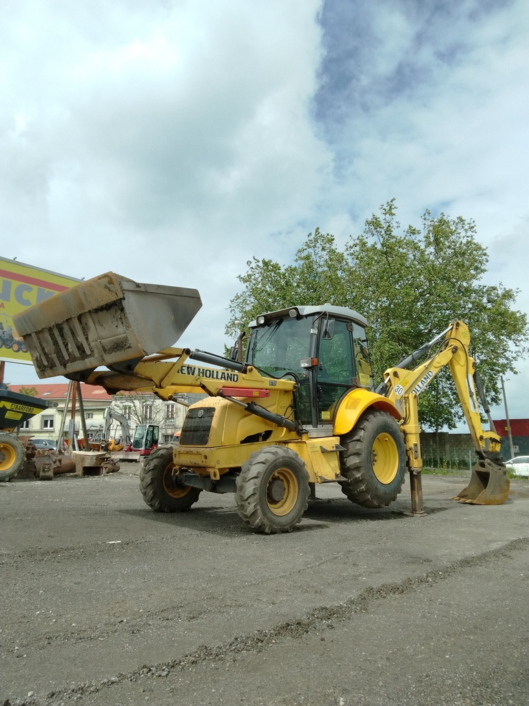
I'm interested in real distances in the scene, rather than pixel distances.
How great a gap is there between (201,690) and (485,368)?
28.2 m

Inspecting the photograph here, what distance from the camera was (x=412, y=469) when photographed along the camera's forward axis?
8.98 meters

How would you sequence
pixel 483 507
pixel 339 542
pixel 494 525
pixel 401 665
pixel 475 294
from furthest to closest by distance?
pixel 475 294, pixel 483 507, pixel 494 525, pixel 339 542, pixel 401 665

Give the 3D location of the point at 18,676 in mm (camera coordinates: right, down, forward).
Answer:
(-1255, 1648, 2857)

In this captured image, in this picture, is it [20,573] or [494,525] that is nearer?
[20,573]

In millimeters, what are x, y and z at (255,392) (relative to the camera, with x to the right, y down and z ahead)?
(-123, 523, 7406)

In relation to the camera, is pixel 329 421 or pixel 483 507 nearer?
pixel 329 421

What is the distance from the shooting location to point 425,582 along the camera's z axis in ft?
15.6

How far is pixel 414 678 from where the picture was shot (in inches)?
116

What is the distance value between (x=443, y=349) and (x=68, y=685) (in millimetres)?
9403

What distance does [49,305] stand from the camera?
6746 mm

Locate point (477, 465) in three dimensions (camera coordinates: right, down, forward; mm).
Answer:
(4096, 2164, 10773)

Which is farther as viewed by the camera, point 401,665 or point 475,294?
point 475,294

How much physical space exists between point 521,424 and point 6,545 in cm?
4103

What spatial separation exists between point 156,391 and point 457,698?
15.9ft

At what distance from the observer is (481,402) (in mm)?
11086

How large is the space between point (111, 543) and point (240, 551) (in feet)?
4.66

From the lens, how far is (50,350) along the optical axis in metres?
6.95

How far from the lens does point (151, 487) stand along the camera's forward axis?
26.9ft

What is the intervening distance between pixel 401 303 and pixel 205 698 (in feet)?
89.2

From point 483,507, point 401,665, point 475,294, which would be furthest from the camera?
point 475,294

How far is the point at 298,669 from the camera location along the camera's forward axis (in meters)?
3.02

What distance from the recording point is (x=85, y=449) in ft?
75.0
